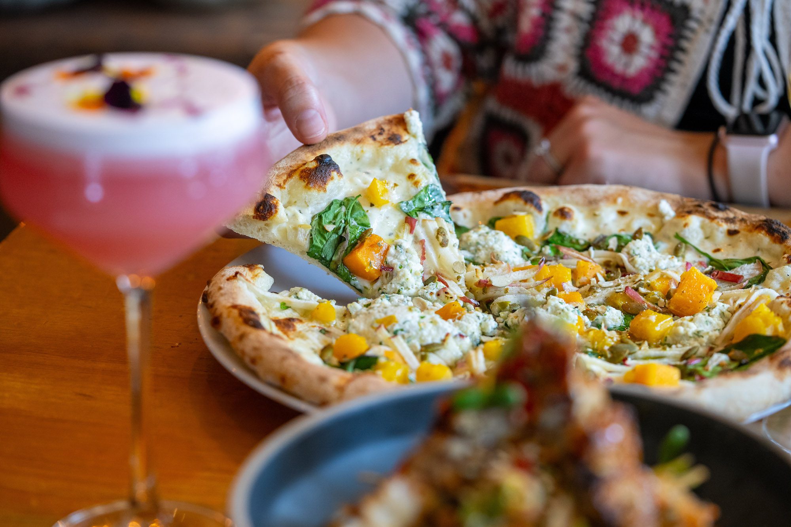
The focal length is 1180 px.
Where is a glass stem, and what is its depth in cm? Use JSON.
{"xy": [140, 388], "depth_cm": 43.9}
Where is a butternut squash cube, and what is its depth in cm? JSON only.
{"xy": [653, 374], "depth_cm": 50.3}
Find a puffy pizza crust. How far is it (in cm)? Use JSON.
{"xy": [340, 181], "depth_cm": 63.3}
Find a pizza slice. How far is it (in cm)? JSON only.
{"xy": [364, 210], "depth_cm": 63.6}
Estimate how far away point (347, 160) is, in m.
0.651
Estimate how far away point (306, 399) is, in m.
0.491
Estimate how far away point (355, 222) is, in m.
0.626
